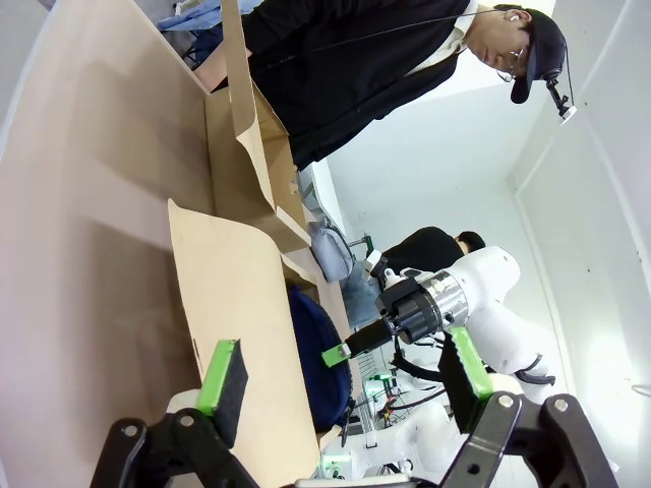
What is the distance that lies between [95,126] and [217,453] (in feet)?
1.039

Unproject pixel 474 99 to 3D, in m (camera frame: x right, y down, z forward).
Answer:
(1.282, -1.289, 2.816)

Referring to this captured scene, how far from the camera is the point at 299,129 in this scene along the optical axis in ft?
2.753

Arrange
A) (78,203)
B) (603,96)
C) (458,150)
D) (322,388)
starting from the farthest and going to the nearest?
(458,150)
(603,96)
(322,388)
(78,203)

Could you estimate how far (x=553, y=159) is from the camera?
3.136 m

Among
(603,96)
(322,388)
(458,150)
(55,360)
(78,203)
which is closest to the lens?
(55,360)

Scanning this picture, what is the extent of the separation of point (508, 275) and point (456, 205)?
12.079ft

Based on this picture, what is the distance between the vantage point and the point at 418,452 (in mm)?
917

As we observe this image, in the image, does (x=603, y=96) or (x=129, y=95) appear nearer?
(x=129, y=95)

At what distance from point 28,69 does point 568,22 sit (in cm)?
352.4

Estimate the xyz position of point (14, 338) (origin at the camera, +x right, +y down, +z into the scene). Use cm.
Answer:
(-18.7, 5.3, 16.1)

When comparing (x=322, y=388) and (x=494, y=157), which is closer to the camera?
(x=322, y=388)

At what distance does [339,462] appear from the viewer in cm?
94.5

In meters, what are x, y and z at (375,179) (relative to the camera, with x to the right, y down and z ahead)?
(0.497, -0.684, 3.549)

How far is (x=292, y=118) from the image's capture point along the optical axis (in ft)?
2.667

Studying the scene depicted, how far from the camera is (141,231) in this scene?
0.324m

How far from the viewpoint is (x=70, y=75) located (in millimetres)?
248

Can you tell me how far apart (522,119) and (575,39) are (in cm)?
102.6

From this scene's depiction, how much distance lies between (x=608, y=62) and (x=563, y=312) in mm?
2628

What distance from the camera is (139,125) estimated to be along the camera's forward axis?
1.155 ft

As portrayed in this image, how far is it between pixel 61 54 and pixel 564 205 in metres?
3.930

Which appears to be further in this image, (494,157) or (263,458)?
(494,157)

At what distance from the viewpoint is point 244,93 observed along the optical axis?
0.963ft
